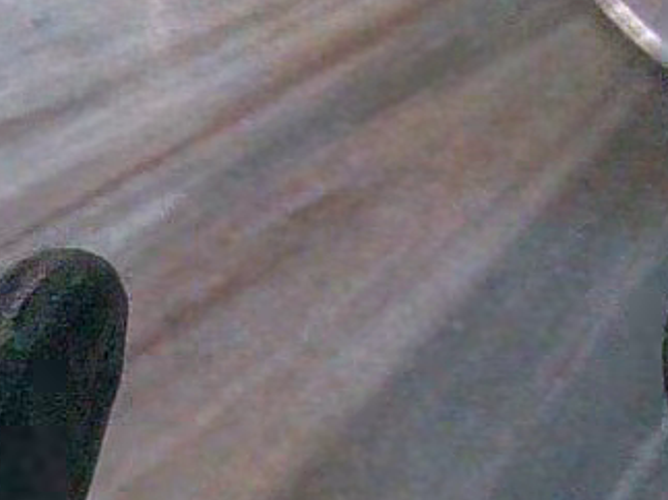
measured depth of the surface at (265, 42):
23.1 centimeters.
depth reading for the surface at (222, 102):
21.2 centimeters.
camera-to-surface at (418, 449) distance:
15.2 centimeters.
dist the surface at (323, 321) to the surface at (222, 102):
7.2 centimeters.
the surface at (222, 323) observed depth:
16.7 centimeters.
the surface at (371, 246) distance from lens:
18.3 centimeters.
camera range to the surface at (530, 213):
19.2 centimeters.
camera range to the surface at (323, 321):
16.9 centimeters.
